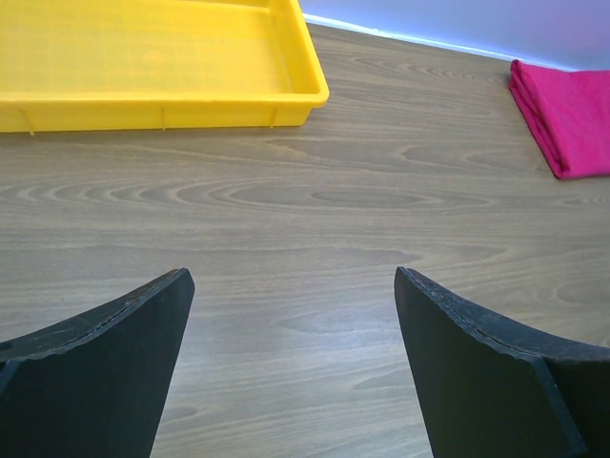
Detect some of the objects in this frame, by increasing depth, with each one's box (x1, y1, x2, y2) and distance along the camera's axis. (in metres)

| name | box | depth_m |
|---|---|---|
| yellow plastic tray | [0, 0, 329, 133] | 0.417 |
| folded pink cloth | [509, 60, 610, 179] | 0.607 |

